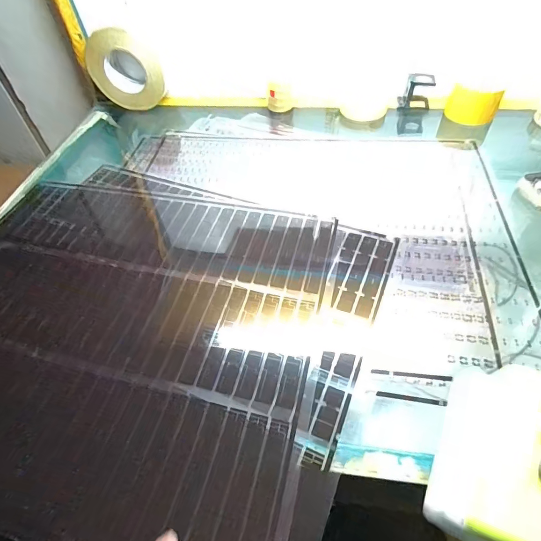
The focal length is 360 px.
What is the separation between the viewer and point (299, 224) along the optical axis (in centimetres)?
47.0

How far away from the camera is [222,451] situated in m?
0.31

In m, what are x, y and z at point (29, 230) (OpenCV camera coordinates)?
(-0.336, -0.056, 0.500)

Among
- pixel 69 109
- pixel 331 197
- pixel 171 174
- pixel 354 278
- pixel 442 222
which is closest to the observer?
pixel 354 278

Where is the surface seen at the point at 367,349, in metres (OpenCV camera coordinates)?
(0.095, 0.077, 0.352)

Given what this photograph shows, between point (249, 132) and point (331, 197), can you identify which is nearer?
point (331, 197)

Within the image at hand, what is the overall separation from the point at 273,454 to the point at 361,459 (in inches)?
2.90

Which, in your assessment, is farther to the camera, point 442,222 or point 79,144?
point 79,144

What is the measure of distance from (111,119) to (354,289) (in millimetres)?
642

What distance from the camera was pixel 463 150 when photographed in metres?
0.56

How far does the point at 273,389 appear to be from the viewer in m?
0.34

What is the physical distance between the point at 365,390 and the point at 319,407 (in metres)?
0.04

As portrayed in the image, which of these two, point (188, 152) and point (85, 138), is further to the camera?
point (85, 138)

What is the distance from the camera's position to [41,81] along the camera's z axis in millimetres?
835

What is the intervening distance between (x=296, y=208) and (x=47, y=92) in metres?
0.75

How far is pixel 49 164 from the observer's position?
1.981 feet

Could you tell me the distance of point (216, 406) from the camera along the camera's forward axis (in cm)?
32.9

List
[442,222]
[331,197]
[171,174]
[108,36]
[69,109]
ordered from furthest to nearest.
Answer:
[69,109] > [108,36] > [171,174] > [331,197] > [442,222]

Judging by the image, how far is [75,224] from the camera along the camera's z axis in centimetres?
51.6

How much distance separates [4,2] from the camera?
2.316 feet

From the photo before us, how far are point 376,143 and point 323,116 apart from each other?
169 mm

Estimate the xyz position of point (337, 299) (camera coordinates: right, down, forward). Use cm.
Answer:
(7.3, 3.2, 39.2)

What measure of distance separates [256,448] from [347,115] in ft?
1.92
